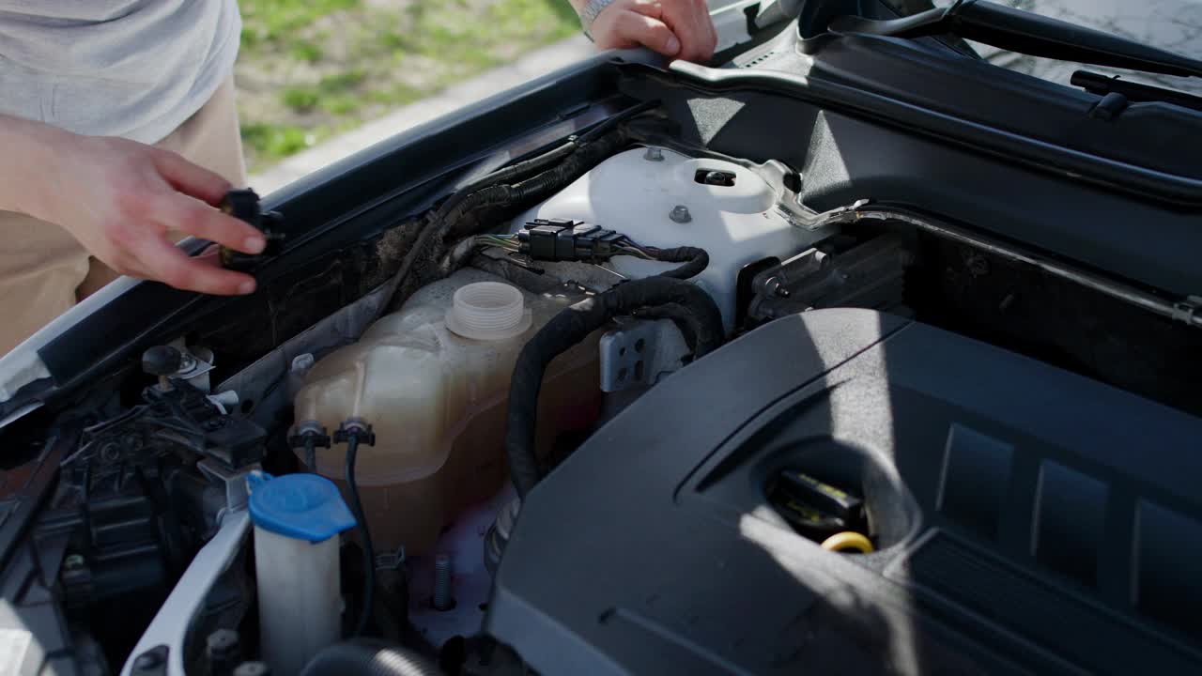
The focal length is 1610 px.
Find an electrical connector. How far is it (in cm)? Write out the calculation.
Position in the image: (567, 240)
Edge pixels: (518, 238), (624, 239)
Size in the image = √((624 − 518)² + (239 − 238)²) = 106 px
True size ≈ 8.8 cm
Distance = focal length × true size ÷ size in the image = 1610 × 8.8 ÷ 106 = 133.7 cm
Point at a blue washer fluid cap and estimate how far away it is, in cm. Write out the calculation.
Position in the image: (299, 505)
Edge pixels: (250, 493), (353, 521)
Size in the image = √((353 − 250)² + (521 − 493)²) = 107 px
True size ≈ 6.9 cm
Distance = focal length × true size ÷ size in the image = 1610 × 6.9 ÷ 107 = 103.8 cm
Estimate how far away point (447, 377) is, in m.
1.249
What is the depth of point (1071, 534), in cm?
102.6
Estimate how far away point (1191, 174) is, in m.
1.259
